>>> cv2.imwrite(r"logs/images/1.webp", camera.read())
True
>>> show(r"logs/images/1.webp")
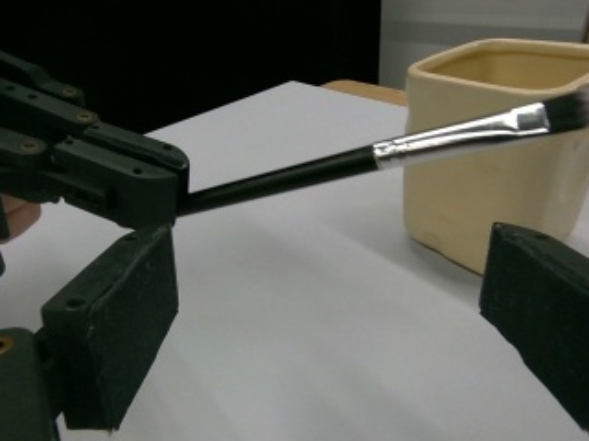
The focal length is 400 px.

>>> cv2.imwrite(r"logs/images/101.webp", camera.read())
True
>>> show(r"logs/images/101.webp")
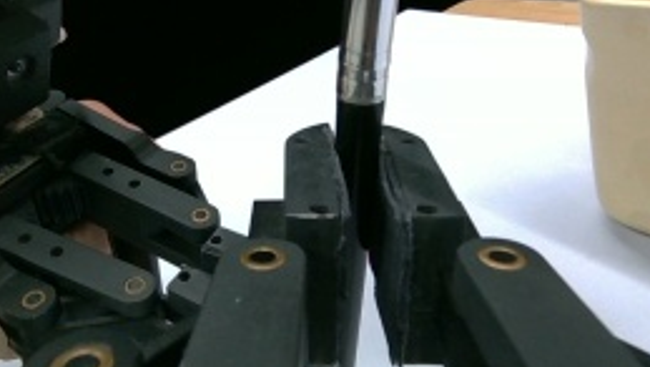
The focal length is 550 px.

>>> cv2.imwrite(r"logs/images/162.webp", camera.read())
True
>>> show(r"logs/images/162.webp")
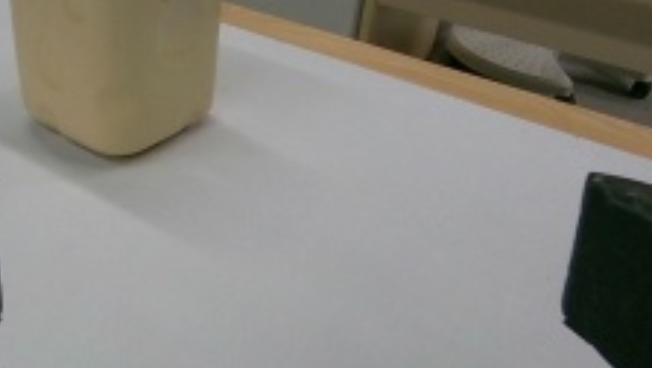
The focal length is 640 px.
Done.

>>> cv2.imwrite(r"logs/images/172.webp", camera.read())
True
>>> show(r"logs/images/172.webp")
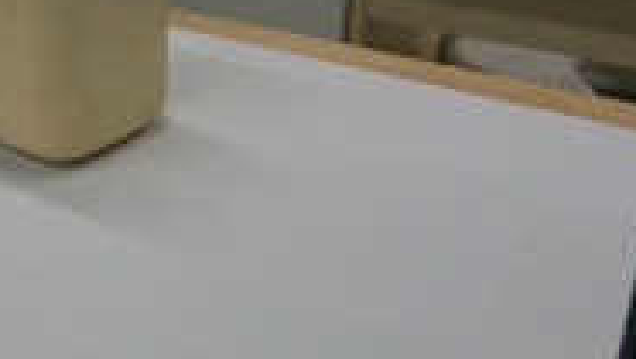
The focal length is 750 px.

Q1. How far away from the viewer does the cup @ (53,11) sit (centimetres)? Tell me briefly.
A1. About 28.0 cm from the camera.

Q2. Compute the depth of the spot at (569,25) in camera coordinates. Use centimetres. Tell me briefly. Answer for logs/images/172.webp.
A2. Approximately 141.1 cm.

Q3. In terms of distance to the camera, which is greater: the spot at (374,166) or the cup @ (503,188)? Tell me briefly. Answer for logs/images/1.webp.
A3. Probably the cup @ (503,188).

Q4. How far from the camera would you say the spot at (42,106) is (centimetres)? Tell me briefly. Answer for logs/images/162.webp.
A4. 29.6 cm.

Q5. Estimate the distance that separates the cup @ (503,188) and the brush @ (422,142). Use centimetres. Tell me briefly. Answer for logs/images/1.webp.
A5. About 10.6 cm, straight-line.

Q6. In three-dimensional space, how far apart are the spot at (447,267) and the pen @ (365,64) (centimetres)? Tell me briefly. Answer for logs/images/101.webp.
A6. I get 3.4 cm.

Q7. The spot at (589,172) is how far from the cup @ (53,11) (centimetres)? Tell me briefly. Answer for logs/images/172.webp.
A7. 24.3 cm or so.

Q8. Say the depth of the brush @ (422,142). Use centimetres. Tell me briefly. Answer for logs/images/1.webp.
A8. It's 10.1 cm away.

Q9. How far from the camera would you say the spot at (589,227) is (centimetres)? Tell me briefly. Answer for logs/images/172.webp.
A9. Looks like 31.0 cm.

